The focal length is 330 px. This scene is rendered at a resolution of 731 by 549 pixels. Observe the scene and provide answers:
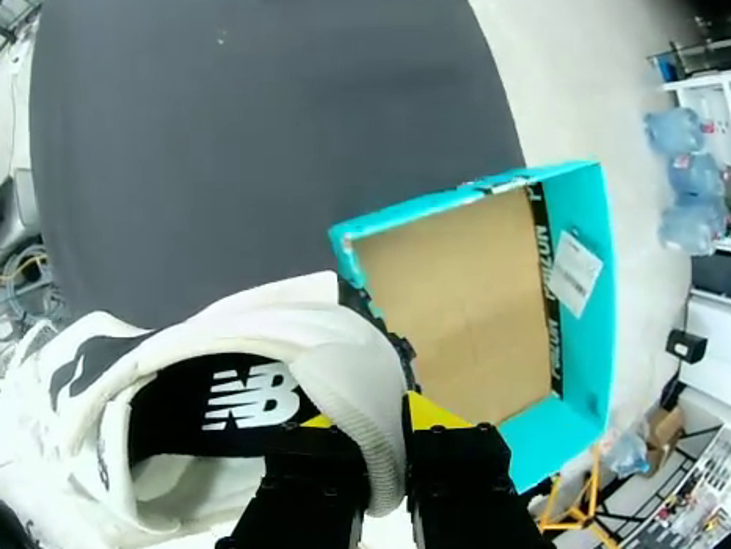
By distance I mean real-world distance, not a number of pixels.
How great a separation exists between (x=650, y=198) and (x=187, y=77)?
2308 millimetres

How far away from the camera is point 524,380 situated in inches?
19.32

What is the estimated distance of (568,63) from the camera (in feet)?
3.960

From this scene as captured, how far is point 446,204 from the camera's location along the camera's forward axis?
0.251 metres

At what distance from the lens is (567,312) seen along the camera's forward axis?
415 millimetres

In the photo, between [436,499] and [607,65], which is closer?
[436,499]

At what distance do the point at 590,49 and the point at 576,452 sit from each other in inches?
78.18

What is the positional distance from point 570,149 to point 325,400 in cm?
168.5

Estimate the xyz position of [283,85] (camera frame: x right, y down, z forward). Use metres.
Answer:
(-0.104, -0.229, 0.349)

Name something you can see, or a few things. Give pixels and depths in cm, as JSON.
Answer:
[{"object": "shoebox", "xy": [584, 361], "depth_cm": 39.8}]

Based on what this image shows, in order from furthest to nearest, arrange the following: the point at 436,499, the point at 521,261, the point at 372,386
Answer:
the point at 521,261
the point at 372,386
the point at 436,499

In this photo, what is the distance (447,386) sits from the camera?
460 mm

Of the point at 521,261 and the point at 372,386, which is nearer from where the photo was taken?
the point at 372,386

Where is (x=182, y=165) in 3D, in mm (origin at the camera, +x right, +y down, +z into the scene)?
(-224, -131, 345)

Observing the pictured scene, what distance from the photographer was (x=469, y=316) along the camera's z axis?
44.7 centimetres

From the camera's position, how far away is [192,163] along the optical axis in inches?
13.66

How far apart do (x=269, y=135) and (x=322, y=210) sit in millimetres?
113

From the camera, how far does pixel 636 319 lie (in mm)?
1611
